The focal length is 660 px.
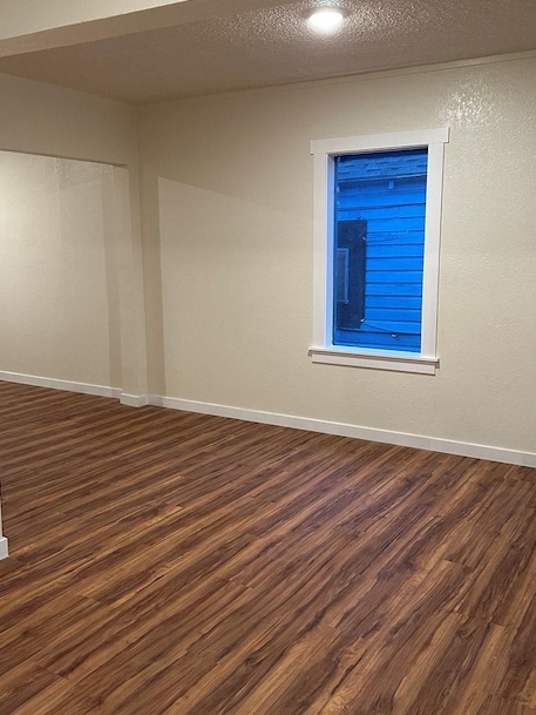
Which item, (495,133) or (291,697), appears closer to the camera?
(291,697)

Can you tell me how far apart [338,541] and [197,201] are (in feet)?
10.1

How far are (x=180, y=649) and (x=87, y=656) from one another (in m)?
0.32

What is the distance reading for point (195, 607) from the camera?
2642mm

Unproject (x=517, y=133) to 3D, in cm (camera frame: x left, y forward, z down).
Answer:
(-149, 399, -134)

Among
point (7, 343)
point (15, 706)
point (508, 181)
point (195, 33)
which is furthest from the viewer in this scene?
point (7, 343)

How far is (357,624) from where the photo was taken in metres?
2.54

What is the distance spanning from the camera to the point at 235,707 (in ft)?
6.82

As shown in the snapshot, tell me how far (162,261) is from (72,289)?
1.15m

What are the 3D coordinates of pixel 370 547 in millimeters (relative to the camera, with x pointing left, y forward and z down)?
(-482, 3167, 899)

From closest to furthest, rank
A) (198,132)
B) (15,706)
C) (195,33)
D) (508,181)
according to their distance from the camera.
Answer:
(15,706) → (195,33) → (508,181) → (198,132)

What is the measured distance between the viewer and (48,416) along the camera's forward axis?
5.44 metres

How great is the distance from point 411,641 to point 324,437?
8.11 feet

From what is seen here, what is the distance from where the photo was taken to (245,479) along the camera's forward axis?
13.2ft

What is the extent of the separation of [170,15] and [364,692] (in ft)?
7.47

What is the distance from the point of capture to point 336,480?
4.01 meters

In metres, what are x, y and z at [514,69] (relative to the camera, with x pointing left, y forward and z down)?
(-1.46, 3.94, -1.70)

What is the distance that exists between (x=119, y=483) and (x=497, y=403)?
7.98 feet

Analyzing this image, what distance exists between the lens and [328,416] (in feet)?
16.2

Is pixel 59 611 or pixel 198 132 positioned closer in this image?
pixel 59 611

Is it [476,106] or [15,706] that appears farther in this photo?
[476,106]

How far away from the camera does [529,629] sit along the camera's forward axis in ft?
8.21

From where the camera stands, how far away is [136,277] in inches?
221
